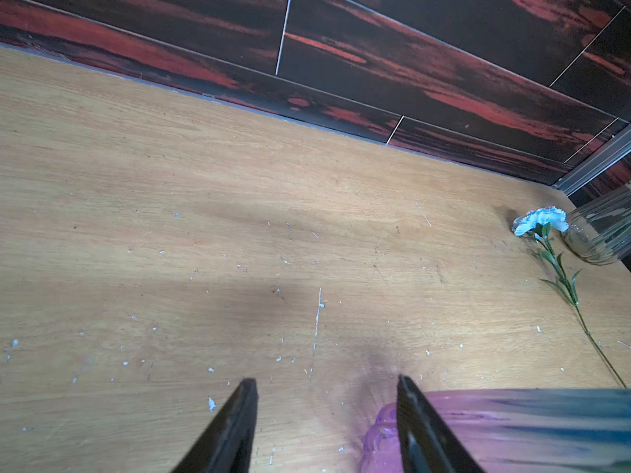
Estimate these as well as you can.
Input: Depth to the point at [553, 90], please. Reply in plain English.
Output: The point at [553, 90] appears at a camera distance of 45.3 centimeters.
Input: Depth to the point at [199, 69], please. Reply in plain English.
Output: The point at [199, 69] appears at a camera distance of 36.5 centimeters.
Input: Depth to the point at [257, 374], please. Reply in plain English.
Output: The point at [257, 374] appears at a camera distance of 20.3 centimeters.
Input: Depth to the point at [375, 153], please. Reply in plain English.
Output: The point at [375, 153] appears at a camera distance of 43.5 centimeters.
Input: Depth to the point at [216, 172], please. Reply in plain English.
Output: The point at [216, 172] appears at a camera distance of 30.9 centimeters.
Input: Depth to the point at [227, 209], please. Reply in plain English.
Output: The point at [227, 209] appears at a camera distance of 28.2 centimeters.
